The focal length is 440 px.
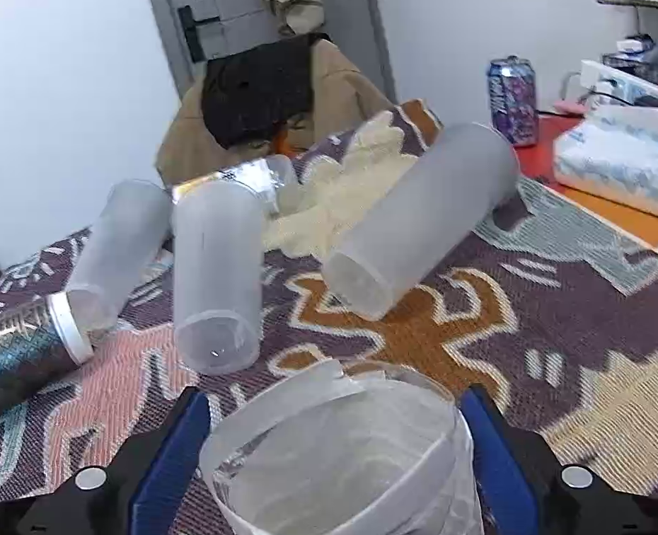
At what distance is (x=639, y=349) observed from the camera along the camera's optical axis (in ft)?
0.691

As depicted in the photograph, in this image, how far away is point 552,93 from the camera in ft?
3.258

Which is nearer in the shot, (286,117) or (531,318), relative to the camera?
(531,318)

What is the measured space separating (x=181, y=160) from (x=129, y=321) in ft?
2.463

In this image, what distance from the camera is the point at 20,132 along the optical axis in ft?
4.453

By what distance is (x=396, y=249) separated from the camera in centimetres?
28.3

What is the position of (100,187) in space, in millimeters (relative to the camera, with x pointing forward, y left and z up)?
(1596, 937, 335)

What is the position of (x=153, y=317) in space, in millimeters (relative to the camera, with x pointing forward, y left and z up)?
(358, 153, -43)

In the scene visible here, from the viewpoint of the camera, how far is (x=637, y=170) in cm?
32.2

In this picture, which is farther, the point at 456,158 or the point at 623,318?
the point at 456,158

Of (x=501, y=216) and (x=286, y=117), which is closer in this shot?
(x=501, y=216)

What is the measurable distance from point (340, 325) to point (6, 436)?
0.286 meters

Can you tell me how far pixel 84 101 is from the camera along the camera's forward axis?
1.417m

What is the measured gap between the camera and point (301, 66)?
2.962 ft

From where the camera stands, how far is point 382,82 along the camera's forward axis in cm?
181.1

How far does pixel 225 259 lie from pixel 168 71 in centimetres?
151.9

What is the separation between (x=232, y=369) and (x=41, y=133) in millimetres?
1669
